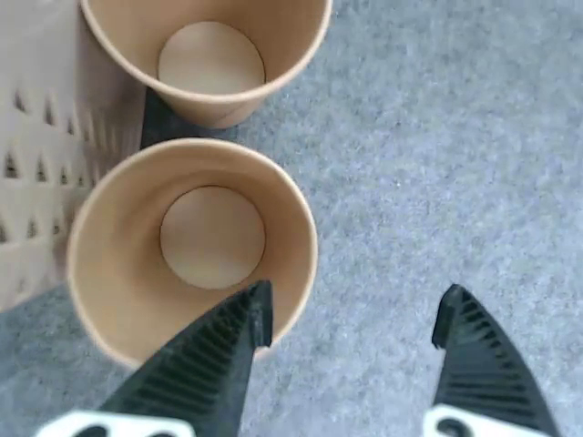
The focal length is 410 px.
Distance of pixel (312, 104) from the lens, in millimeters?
Roughly 220 millimeters
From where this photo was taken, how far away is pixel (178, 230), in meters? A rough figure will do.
Roughly 0.21 meters
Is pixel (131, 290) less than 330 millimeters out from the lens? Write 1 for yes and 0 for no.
1
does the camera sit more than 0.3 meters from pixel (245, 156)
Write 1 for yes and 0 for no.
0
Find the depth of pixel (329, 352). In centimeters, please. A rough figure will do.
Roughly 22 centimeters
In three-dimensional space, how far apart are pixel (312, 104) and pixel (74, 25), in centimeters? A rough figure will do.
Roughly 12 centimeters
